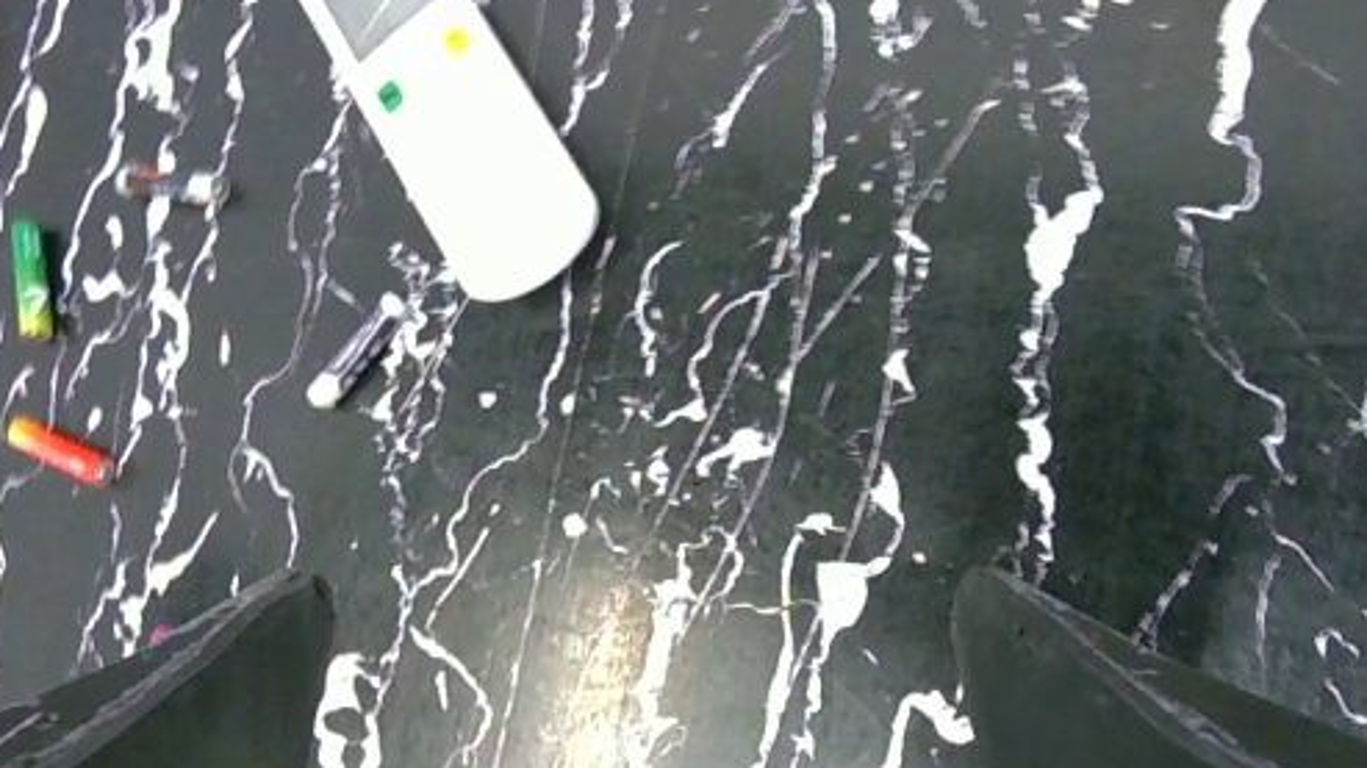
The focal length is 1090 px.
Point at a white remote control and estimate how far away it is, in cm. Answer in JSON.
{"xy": [500, 195], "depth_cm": 31.6}
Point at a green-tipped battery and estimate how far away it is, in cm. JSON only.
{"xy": [26, 237], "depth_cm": 39.2}
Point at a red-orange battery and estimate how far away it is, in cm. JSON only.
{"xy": [65, 453], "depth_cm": 37.4}
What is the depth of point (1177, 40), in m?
0.283
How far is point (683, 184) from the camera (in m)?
0.322
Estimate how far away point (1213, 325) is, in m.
0.273
